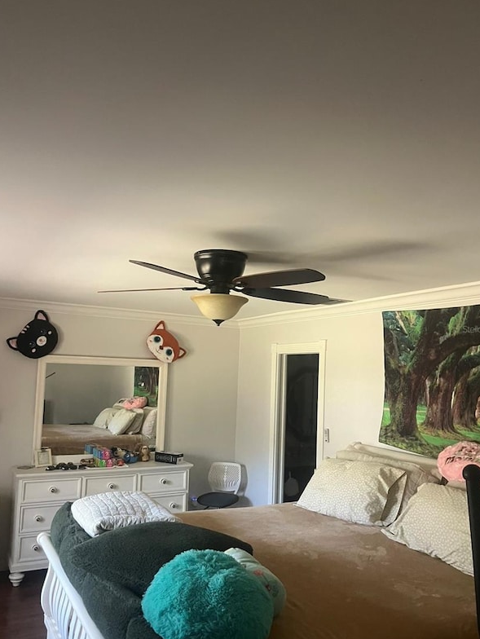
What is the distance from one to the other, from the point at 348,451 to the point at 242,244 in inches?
80.9

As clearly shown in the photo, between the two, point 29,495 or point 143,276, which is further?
point 29,495

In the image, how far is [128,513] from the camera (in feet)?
8.16

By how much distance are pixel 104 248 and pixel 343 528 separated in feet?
6.72

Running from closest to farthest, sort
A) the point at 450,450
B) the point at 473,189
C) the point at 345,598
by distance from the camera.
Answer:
the point at 473,189 → the point at 345,598 → the point at 450,450

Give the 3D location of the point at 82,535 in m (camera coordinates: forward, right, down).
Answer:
(2.32, -0.72, 0.98)

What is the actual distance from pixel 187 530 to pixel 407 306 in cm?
221

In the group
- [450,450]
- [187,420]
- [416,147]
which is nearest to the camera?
[416,147]

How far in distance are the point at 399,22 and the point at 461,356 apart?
2678 mm

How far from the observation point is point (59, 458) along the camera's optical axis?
4432 mm

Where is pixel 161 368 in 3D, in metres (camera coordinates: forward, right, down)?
(4.97, -0.76, 0.48)

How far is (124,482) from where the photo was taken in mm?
4406

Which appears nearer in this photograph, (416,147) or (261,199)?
(416,147)

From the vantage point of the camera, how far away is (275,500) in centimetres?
473

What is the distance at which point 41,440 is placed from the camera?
438 cm

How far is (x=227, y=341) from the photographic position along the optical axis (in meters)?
5.37

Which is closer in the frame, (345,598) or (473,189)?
(473,189)

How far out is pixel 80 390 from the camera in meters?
4.63

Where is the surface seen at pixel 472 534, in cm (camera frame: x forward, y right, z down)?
(125, 57, 53)

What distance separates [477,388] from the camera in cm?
306

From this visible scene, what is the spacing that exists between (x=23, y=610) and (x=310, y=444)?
287 centimetres

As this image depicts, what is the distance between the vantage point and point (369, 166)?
56.1 inches

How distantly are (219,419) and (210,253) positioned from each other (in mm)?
3255
